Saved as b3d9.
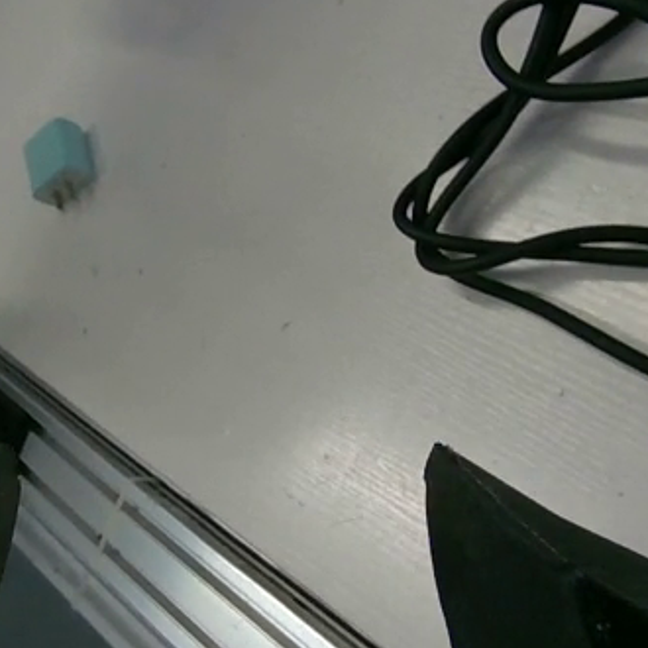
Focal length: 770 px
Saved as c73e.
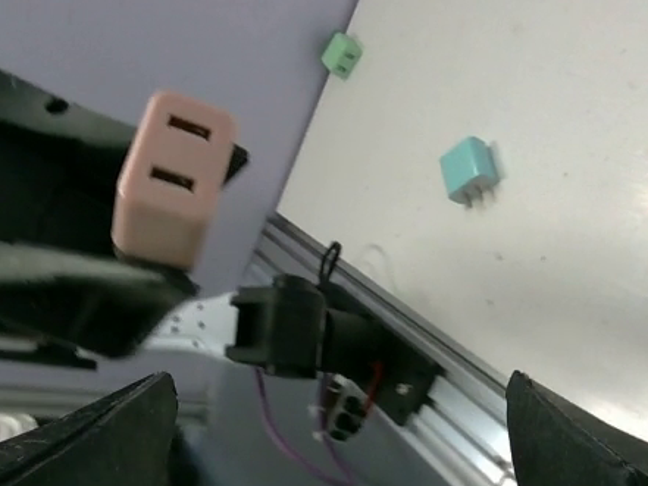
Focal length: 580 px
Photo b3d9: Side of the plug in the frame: left.
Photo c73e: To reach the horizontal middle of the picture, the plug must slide right.
